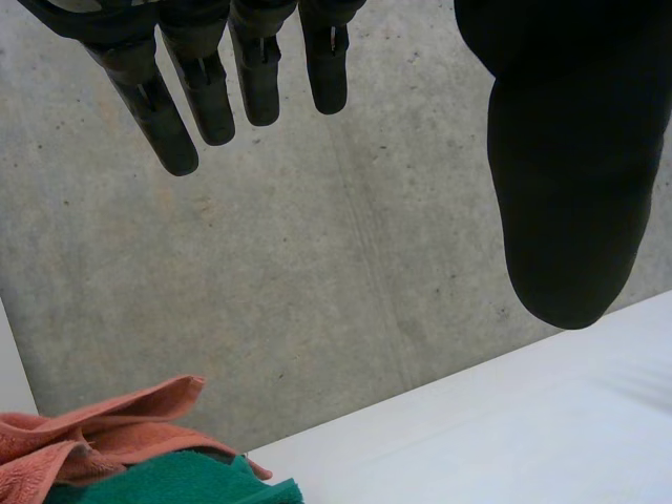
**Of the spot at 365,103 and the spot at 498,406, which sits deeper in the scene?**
The spot at 365,103 is further away.

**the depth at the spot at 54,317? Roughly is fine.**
25 in or so.

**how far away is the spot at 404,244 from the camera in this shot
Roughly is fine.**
I'd estimate 29 in.

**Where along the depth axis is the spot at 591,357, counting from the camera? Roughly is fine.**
Depth: 25 in.

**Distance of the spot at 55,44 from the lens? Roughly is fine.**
Its depth is about 25 in.

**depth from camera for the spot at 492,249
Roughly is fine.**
30 in, roughly.

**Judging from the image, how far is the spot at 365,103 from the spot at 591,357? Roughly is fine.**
Roughly 22 in in a straight line.

